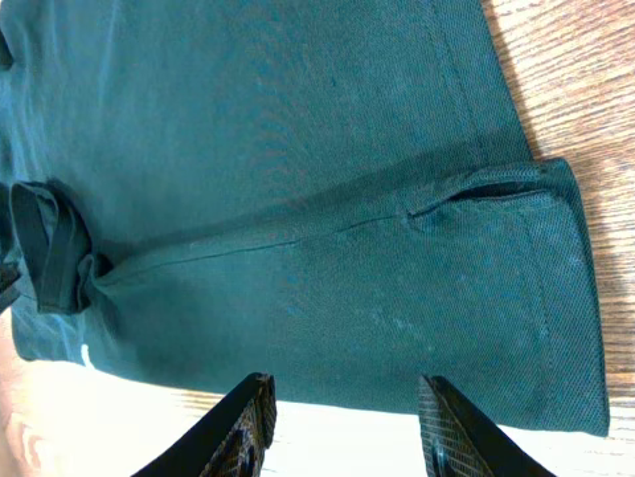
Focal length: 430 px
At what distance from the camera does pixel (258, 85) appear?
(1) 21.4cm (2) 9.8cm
1
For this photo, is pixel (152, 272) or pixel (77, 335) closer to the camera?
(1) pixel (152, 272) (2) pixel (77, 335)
1
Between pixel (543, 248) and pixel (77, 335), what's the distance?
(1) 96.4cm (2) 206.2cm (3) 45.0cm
3
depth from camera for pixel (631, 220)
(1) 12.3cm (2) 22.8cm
1
